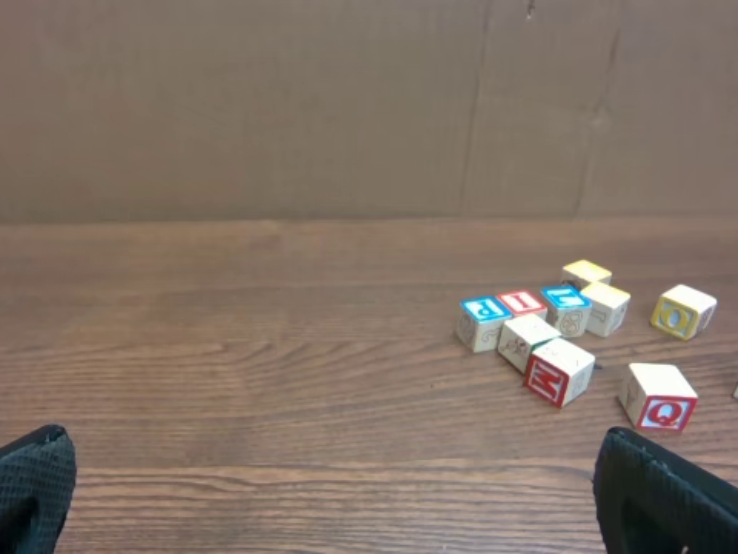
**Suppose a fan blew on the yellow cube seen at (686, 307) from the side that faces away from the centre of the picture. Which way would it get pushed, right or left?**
left

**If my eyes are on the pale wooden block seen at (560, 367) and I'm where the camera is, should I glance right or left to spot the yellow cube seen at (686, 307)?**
right

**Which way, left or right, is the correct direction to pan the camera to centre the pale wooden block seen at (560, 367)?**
right

